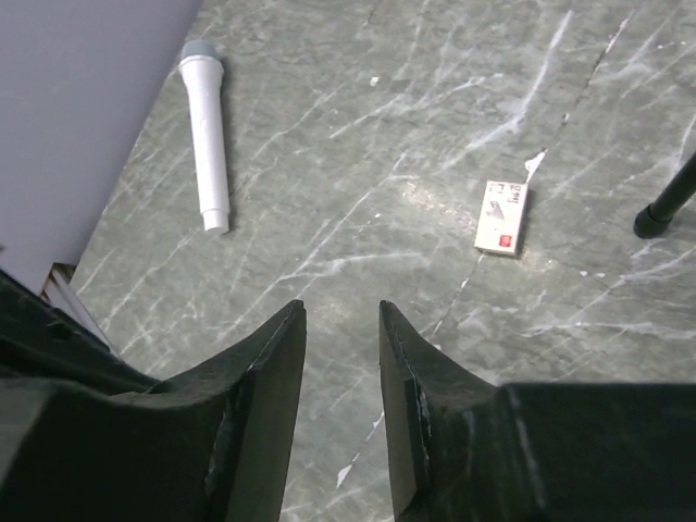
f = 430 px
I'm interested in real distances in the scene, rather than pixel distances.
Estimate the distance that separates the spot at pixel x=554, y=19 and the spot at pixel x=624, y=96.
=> Somewhere around 88 millimeters.
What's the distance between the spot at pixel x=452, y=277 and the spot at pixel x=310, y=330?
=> About 145 millimeters apart.
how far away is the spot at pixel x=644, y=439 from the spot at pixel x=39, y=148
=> About 701 millimeters apart.
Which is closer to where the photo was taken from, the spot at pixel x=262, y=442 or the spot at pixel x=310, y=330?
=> Closer: the spot at pixel x=262, y=442
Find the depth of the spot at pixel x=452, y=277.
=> The spot at pixel x=452, y=277 sits about 346 millimeters away.
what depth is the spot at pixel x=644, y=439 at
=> Approximately 31 millimeters.
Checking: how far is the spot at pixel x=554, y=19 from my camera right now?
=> 337 millimeters or so.
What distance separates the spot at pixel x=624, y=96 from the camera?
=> 304 millimeters, roughly.
